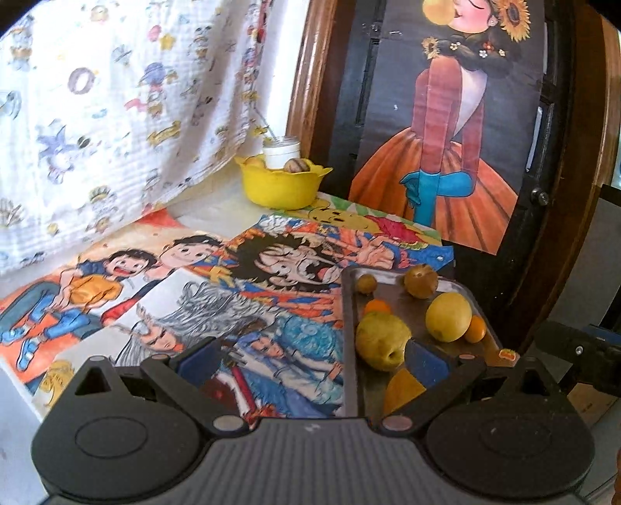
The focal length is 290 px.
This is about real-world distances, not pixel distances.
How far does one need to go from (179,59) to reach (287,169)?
0.31m

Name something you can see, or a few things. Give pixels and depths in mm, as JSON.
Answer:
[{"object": "cartoon posters", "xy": [217, 295], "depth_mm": 318}]

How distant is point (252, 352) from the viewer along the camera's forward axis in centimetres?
24.5

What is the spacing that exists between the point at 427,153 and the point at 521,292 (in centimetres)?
62.3

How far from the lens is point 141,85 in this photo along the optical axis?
27.3 centimetres

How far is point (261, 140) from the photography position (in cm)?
65.4

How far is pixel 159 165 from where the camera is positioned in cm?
37.2

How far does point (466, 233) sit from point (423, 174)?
0.26 metres

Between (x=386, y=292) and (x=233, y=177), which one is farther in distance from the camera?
(x=233, y=177)

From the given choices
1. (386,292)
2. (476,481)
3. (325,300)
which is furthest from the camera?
(386,292)

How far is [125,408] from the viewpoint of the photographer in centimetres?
5.4

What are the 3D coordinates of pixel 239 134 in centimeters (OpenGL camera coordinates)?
(-16.3, 30.1, -57.8)

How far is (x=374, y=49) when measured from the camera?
72.4 cm

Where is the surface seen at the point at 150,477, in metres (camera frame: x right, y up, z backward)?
(-0.030, -0.038, -0.036)

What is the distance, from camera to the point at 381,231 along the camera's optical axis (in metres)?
0.62

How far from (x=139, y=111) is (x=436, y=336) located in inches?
18.42

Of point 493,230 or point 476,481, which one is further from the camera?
point 493,230

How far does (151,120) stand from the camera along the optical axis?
31.9cm
